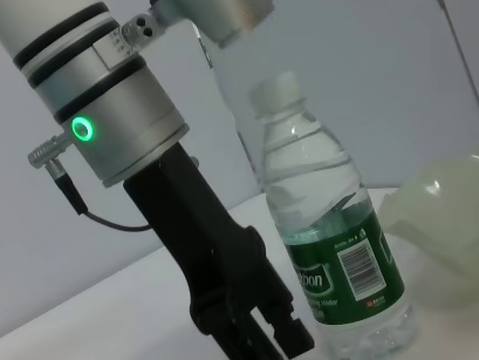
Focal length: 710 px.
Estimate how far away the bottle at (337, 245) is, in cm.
41.6
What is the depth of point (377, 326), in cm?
41.5
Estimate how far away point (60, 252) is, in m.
0.844
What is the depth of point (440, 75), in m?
0.634
